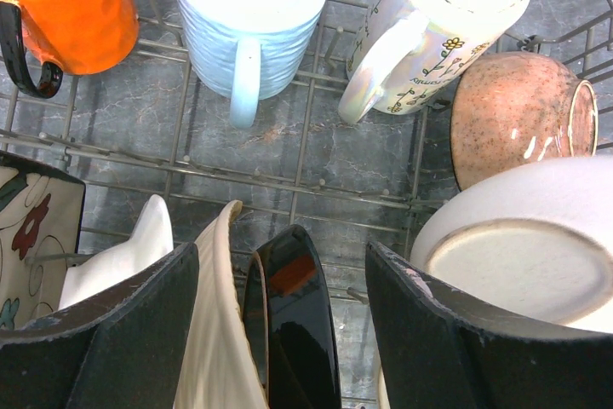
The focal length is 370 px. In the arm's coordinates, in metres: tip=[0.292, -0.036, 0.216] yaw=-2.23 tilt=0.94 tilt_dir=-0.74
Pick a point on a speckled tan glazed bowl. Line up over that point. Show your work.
Speckled tan glazed bowl: pixel (524, 106)
Where the gripper would land: (258, 236)
Offset right in the picture: about 0.169 m
Offset up in the picture: about 0.087 m
Picture right, in the arm's axes = (cos(yaw), sin(yaw)) = (cos(-2.23), sin(-2.23)) = (-0.612, -0.790)
Picture up, in the arm's axes = (-sin(yaw), cos(yaw)) = (0.790, -0.612)
Move = offset right * picture right + offset up * picture up = 0.169 * (-0.612, -0.790) + 0.087 * (0.790, -0.612) = (-0.035, -0.187) m
Goal = tip + move = (0.292, -0.036) + (-0.035, -0.187) = (0.257, -0.223) m
Distance to move = sqrt((-0.035)^2 + (-0.187)^2) = 0.190 m
Lined up before moving (within 0.02 m)? 0.190 >= 0.02, so no
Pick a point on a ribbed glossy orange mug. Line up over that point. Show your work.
Ribbed glossy orange mug: pixel (77, 33)
Where the gripper would land: (258, 236)
Offset right in the picture: about -0.126 m
Offset up in the picture: about 0.139 m
Picture right, in the arm's axes = (cos(yaw), sin(yaw)) = (cos(-2.23), sin(-2.23)) = (-0.612, -0.790)
Picture up, in the arm's axes = (-sin(yaw), cos(yaw)) = (0.790, -0.612)
Move = offset right * picture right + offset up * picture up = -0.126 * (-0.612, -0.790) + 0.139 * (0.790, -0.612) = (0.187, 0.014) m
Goal = tip + move = (0.292, -0.036) + (0.187, 0.014) = (0.479, -0.022) m
Distance to move = sqrt(0.187^2 + 0.014^2) = 0.188 m
Lined up before moving (within 0.02 m)? 0.188 >= 0.02, so no
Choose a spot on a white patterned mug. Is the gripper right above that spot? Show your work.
White patterned mug: pixel (423, 37)
Where the gripper would land: (258, 236)
Offset right in the picture: about 0.096 m
Offset up in the picture: about 0.125 m
Picture right, in the arm's axes = (cos(yaw), sin(yaw)) = (cos(-2.23), sin(-2.23)) = (-0.612, -0.790)
Picture up, in the arm's axes = (-sin(yaw), cos(yaw)) = (0.790, -0.612)
Move = offset right * picture right + offset up * picture up = 0.096 * (-0.612, -0.790) + 0.125 * (0.790, -0.612) = (0.040, -0.152) m
Goal = tip + move = (0.292, -0.036) + (0.040, -0.152) = (0.332, -0.188) m
Distance to move = sqrt(0.040^2 + (-0.152)^2) = 0.157 m
Lined up (within 0.02 m)? 0.157 >= 0.02, so no
